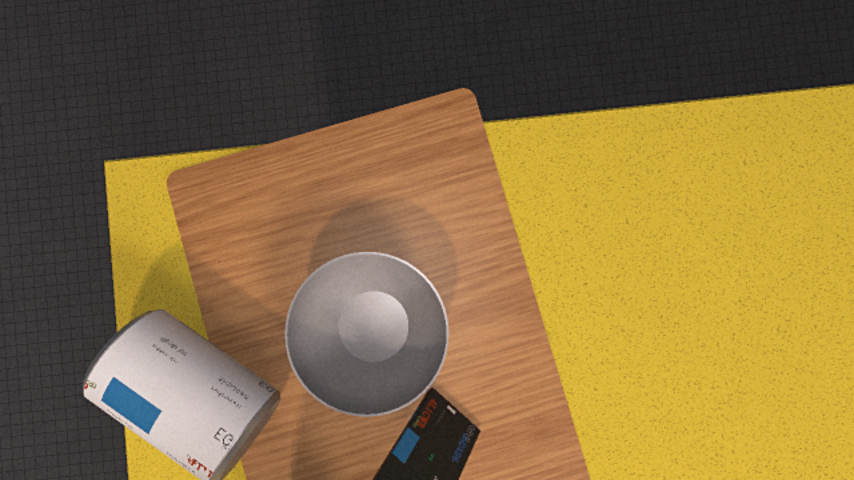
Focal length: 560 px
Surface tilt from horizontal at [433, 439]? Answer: About 55 deg.
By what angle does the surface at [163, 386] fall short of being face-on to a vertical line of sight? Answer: About 17 deg.
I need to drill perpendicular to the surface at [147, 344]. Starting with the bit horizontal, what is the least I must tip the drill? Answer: About 50 deg.
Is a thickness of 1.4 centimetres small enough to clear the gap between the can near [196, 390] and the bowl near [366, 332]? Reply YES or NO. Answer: YES.
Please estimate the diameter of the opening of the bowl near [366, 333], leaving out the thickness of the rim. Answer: About 10.8 centimetres.
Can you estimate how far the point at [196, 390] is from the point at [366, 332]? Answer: About 12.4 centimetres.
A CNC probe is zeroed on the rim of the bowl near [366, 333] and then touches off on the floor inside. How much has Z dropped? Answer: About 4.6 centimetres.
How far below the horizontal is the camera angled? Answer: About 87 deg.
